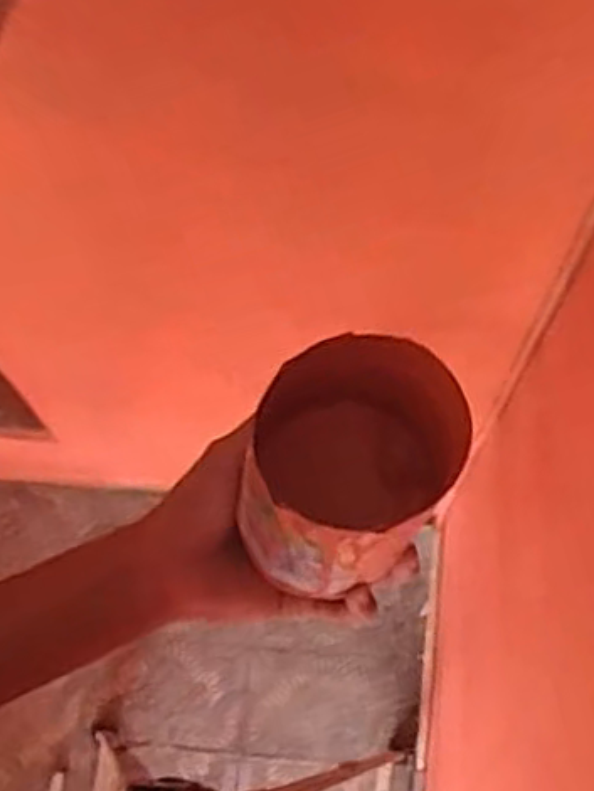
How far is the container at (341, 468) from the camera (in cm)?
43.3
